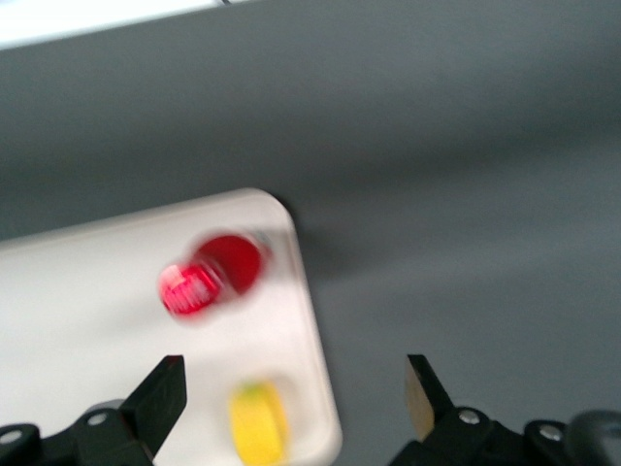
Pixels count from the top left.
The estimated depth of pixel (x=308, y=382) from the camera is 364 millimeters.
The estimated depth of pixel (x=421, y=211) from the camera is 369 millimeters.
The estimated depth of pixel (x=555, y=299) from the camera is 383 millimeters.
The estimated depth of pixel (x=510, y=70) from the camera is 370 millimeters.
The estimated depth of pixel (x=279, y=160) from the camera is 357 millimeters.
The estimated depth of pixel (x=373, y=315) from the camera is 369 millimeters.
